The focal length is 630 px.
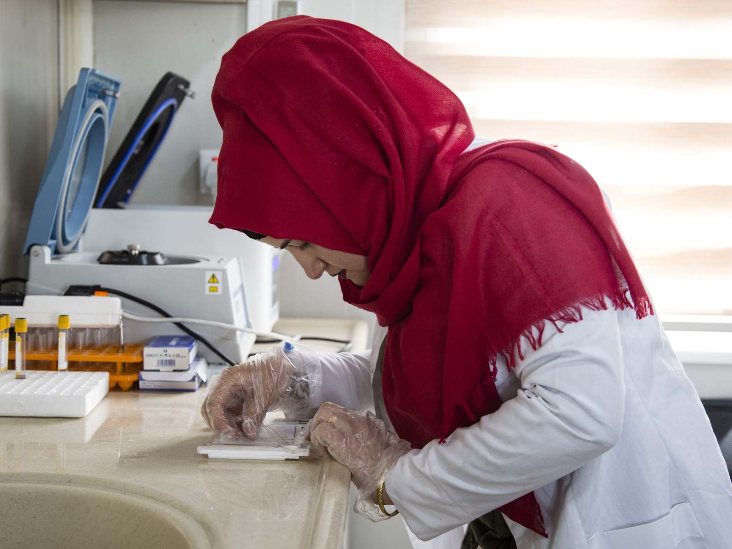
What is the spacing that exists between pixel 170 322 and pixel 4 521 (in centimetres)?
48

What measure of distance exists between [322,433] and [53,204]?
75cm

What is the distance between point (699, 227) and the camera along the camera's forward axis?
1.82 meters

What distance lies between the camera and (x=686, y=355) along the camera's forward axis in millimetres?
1739

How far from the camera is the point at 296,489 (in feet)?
2.25

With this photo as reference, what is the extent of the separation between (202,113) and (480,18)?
82 cm

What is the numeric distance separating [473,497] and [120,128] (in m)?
1.41

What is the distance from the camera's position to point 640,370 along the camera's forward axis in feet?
2.38

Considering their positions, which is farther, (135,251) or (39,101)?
(39,101)

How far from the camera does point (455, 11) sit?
1.77 meters

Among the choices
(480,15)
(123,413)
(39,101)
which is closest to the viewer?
(123,413)

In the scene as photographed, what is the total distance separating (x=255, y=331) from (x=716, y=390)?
4.43 feet

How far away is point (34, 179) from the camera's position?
146 centimetres

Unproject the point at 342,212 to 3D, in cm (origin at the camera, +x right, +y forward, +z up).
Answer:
(-3, 73, 7)

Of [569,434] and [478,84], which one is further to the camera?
[478,84]

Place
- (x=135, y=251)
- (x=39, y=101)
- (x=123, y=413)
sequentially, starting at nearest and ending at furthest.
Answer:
(x=123, y=413), (x=135, y=251), (x=39, y=101)

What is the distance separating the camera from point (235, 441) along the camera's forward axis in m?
0.81

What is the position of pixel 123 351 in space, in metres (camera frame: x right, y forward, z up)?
(-0.42, 1.08, -0.13)

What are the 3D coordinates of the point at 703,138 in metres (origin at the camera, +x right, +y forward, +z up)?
(0.96, 1.80, 0.39)

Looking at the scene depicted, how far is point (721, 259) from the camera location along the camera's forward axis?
6.00 feet

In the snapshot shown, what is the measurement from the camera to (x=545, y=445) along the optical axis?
633 mm

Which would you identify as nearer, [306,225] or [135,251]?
[306,225]

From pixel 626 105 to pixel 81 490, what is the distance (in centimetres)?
169
